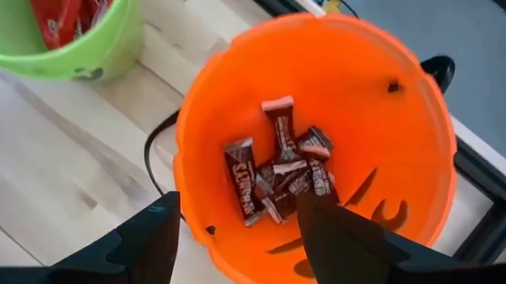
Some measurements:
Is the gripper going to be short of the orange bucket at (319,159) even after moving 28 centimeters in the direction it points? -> no
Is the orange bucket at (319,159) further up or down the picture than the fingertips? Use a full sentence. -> In the picture, the orange bucket at (319,159) appears further up.
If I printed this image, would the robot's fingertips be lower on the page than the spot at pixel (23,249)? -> No.
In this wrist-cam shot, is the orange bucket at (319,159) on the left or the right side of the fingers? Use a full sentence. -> Compared with the jaws, the orange bucket at (319,159) is off to the right.
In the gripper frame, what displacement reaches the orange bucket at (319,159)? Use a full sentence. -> It's 8.9 centimeters to the right, 4.9 centimeters down and 17.8 centimeters forward.
